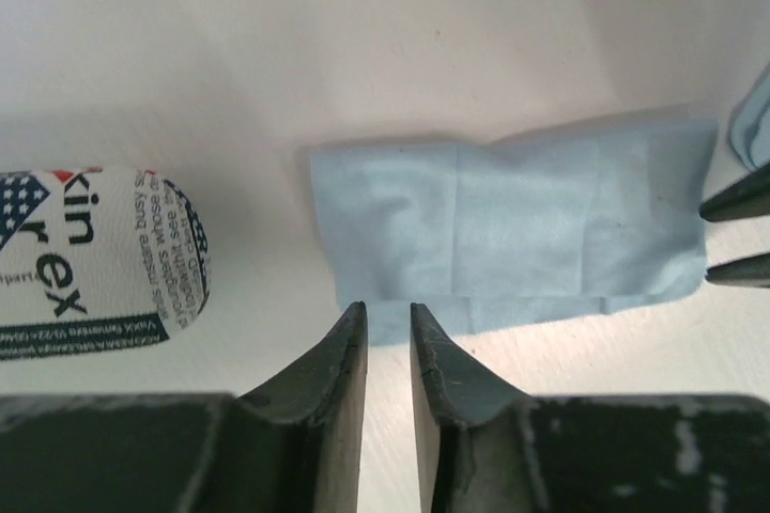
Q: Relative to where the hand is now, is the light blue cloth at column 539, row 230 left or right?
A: right
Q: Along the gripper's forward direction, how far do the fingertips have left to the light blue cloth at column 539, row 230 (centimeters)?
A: 3.4 centimeters
